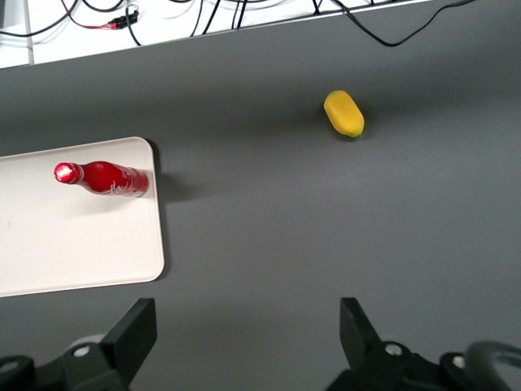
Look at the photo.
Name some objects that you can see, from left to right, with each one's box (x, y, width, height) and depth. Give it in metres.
- beige tray: [0, 137, 164, 160]; 0.592 m
- red bottle: [54, 161, 95, 36]; 0.451 m
- yellow mango: [324, 90, 41, 48]; 0.516 m

